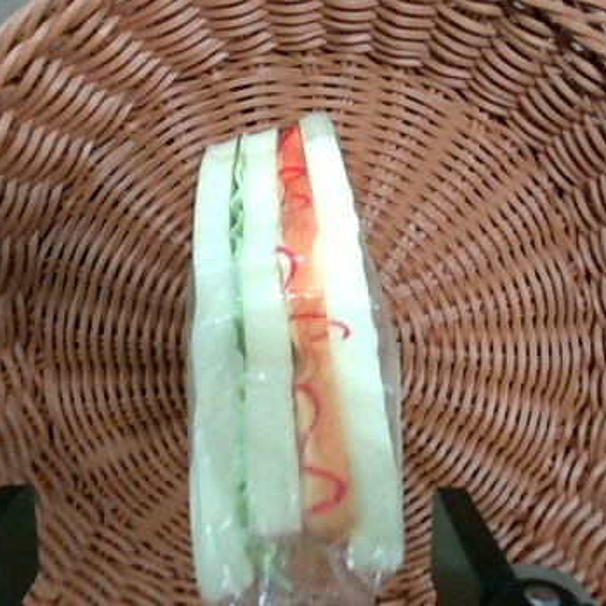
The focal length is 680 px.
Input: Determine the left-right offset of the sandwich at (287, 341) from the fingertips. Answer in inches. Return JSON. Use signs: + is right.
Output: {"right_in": 0.5}
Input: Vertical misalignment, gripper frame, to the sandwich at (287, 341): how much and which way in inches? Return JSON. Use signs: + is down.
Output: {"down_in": -1.4}
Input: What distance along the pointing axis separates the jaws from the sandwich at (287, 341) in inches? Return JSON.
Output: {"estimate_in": 0.7}
